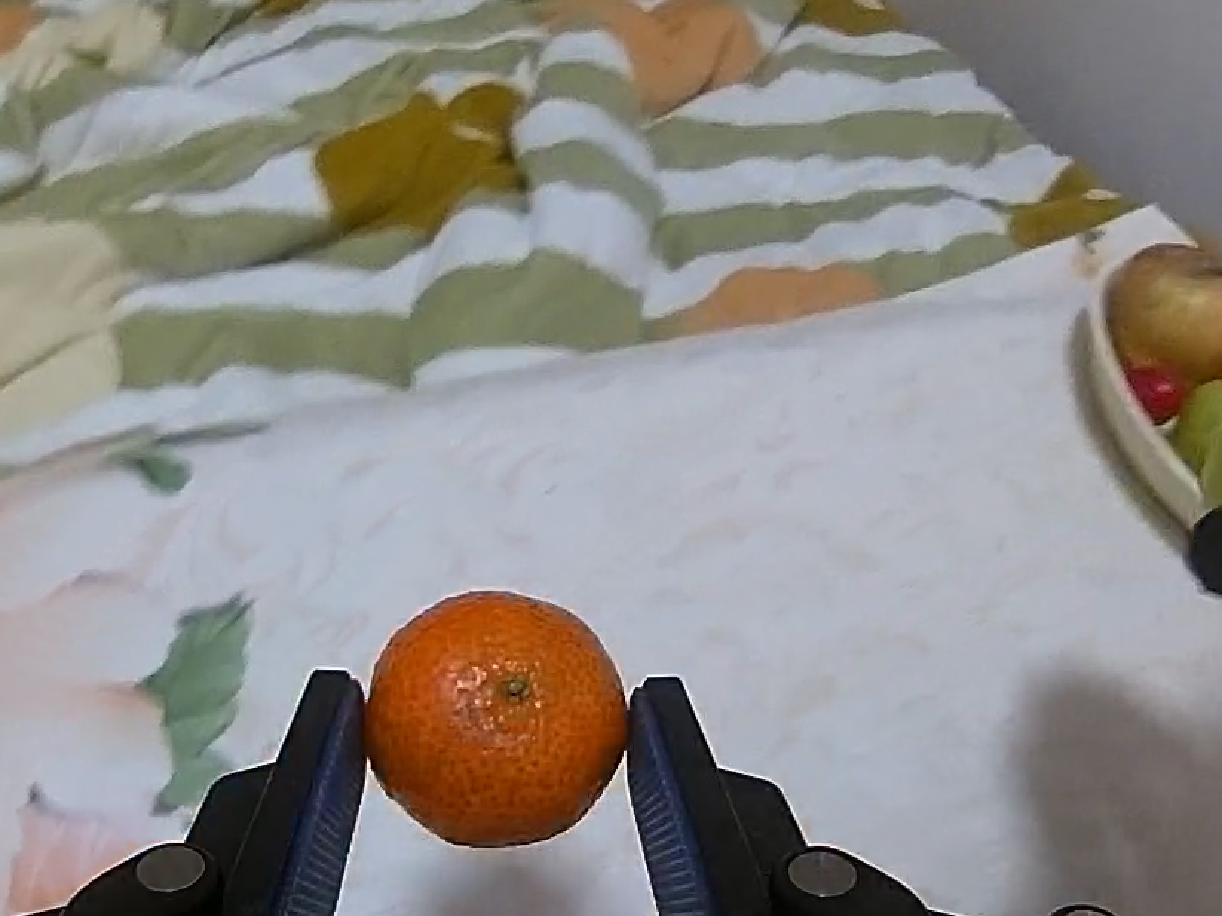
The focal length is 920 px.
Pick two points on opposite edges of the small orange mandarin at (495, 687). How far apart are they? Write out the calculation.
True size ≈ 3.4 cm
Endpoints: (495, 593), (495, 848)
Size in the image = 848 − 593 = 255 px
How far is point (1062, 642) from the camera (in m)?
0.28
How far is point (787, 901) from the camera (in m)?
0.07
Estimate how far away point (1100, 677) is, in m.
0.27
